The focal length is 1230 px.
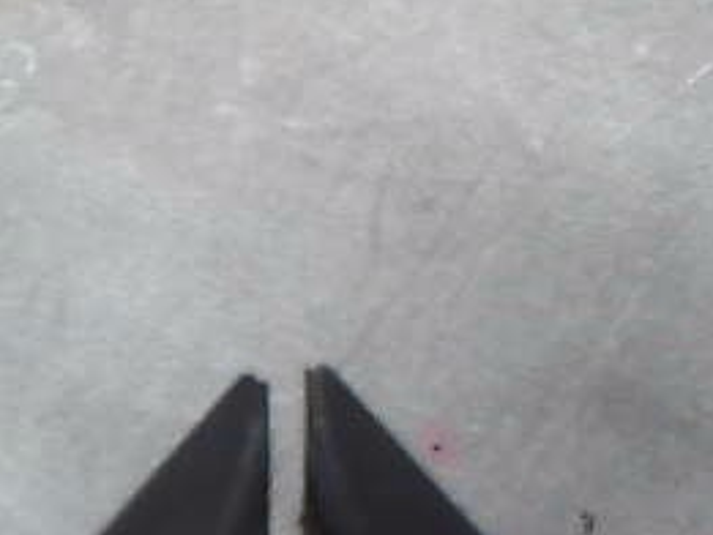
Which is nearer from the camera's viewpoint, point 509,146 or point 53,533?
point 53,533

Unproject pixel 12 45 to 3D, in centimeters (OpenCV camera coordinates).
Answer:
(-10.1, -6.5, 35.4)

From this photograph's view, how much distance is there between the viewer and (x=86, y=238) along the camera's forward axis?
32.7 centimetres

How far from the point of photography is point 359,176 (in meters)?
0.33

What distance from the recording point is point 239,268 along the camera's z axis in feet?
1.06

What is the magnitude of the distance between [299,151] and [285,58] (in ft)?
0.10

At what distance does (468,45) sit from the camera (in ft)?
1.13

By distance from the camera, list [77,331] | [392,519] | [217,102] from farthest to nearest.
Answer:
[217,102]
[77,331]
[392,519]

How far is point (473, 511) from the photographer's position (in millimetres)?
295

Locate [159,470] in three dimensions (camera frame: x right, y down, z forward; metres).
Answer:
(-0.016, 0.017, 0.104)

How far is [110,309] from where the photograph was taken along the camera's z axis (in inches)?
12.56

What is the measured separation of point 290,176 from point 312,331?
45 mm

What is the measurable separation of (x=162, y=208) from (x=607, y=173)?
0.387 ft

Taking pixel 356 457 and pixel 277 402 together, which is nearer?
pixel 356 457

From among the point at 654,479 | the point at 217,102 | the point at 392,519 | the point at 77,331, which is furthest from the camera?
the point at 217,102

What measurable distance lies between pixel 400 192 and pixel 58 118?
0.10 metres

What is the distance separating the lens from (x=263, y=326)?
315mm

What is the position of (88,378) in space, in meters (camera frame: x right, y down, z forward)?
(-0.067, 0.028, 0.312)

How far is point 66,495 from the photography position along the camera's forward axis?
301mm

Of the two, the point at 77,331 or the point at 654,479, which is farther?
the point at 77,331

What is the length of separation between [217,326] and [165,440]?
31 mm

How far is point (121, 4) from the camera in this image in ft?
1.17

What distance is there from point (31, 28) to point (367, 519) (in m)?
0.29
